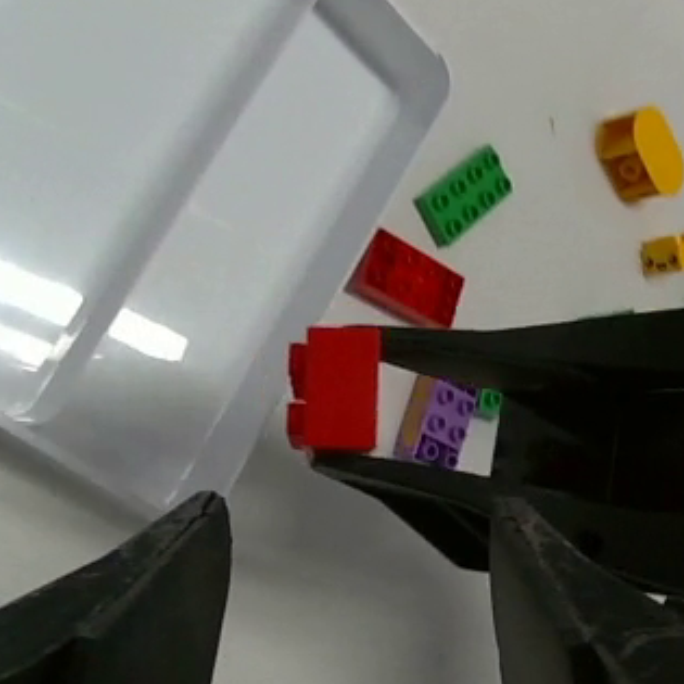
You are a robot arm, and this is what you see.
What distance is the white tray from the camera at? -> 36.4 cm
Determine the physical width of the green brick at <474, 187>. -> 3.1 cm
